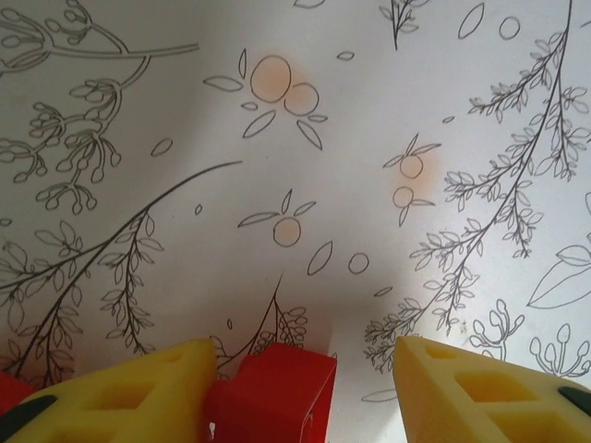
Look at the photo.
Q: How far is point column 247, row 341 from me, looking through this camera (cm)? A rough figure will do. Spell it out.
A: eleven centimetres
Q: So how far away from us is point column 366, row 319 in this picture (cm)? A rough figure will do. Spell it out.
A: eleven centimetres
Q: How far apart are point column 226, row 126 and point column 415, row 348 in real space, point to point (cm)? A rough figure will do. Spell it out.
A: seven centimetres
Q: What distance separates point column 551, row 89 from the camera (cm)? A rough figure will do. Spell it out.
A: ten centimetres
